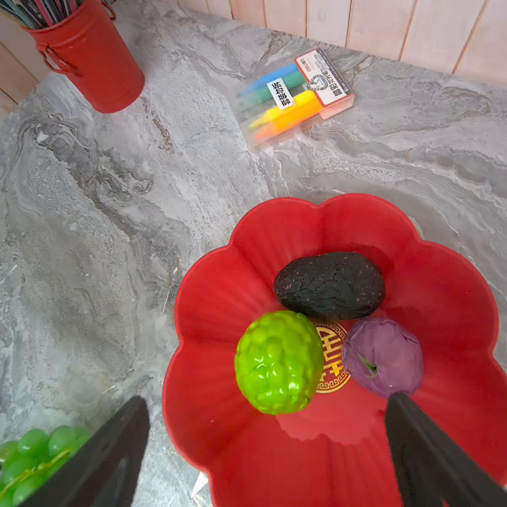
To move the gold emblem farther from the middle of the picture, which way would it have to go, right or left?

right

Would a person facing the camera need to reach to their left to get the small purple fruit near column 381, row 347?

yes

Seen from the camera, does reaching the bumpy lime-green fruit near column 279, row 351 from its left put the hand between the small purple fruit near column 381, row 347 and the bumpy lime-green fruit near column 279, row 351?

no

